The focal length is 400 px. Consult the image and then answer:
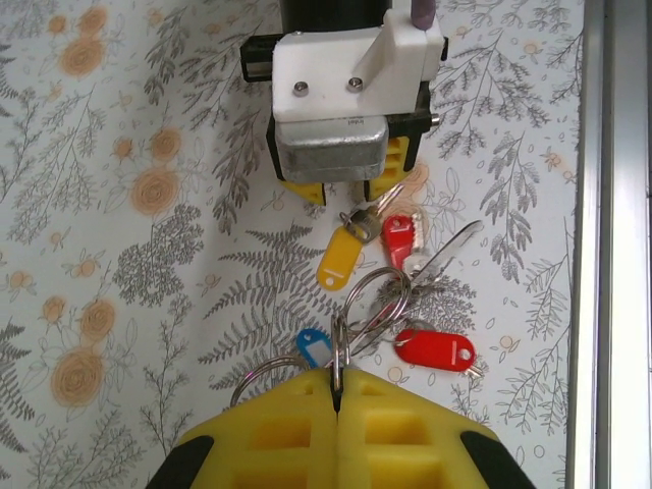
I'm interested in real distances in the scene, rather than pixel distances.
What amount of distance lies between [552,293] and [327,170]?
182 millimetres

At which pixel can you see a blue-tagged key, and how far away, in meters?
(314, 347), 0.258 meters

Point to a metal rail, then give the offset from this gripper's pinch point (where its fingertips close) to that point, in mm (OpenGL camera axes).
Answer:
(611, 246), offset (181, 34, -161)

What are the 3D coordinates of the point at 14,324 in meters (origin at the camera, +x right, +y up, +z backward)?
(-0.240, -0.061, -0.300)

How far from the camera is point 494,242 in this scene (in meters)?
0.265

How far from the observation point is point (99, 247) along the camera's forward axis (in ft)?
1.012

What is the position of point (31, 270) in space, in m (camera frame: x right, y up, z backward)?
(-0.237, -0.020, -0.311)

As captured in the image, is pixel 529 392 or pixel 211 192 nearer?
pixel 529 392

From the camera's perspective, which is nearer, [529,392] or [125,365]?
[529,392]

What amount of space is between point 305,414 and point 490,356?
20.7 cm

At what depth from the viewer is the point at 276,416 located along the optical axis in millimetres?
71

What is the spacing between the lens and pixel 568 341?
0.241 meters

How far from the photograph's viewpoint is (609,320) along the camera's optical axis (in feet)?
0.795

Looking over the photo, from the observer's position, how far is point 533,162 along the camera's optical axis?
0.277m

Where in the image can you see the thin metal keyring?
(336,351)

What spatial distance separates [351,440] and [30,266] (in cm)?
34.8

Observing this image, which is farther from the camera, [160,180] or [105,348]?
[160,180]

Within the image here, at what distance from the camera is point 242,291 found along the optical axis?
0.281m

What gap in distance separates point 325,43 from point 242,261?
17.3 cm

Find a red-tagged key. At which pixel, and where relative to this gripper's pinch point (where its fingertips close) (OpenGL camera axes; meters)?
[435, 349], offset (0.063, -0.030, -0.149)

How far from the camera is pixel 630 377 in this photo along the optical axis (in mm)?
232
